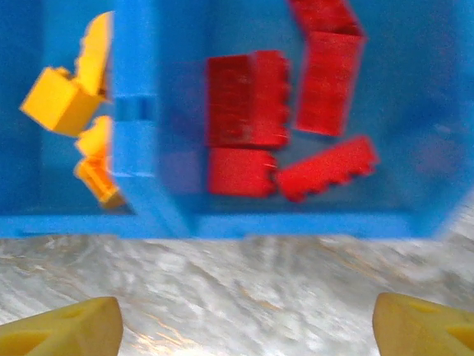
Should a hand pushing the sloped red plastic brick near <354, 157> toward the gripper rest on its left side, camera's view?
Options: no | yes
no

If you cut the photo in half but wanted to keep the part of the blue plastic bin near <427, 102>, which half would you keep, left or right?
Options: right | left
right

